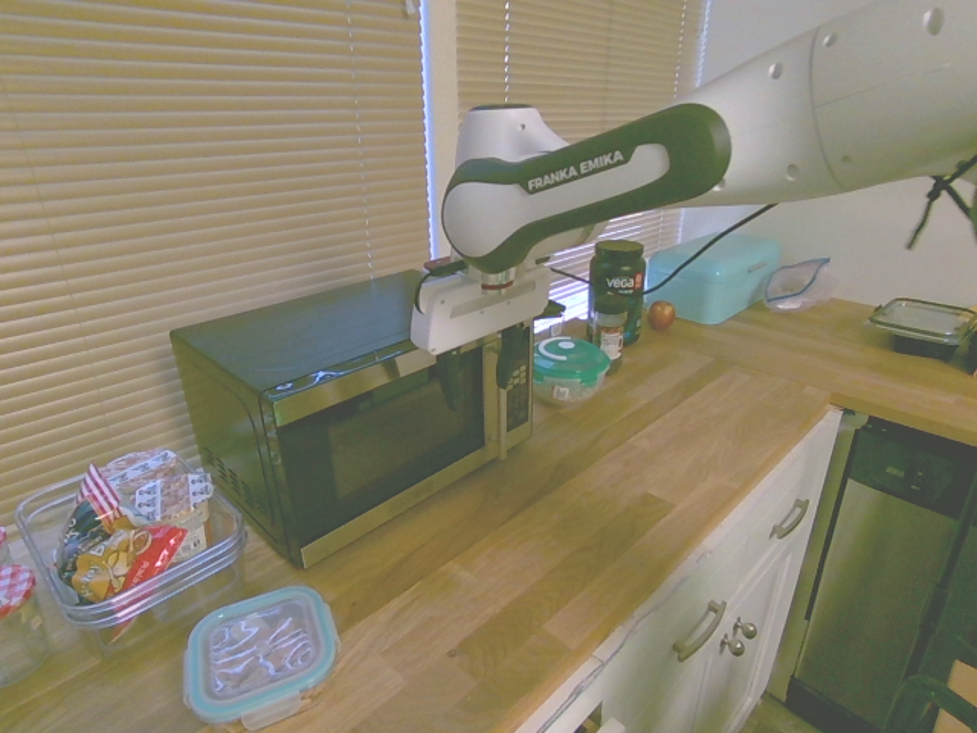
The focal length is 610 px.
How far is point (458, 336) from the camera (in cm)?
70.0
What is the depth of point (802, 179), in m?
0.410
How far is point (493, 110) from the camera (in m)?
0.598
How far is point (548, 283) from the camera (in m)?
0.769
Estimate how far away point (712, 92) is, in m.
0.416
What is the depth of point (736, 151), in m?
0.409
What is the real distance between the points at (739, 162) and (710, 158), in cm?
2.1
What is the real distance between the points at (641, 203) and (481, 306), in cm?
29.4
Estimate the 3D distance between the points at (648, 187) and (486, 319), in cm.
32.0
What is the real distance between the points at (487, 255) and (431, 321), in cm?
14.9
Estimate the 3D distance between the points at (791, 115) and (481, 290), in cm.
37.3
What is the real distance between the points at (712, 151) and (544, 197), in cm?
12.9
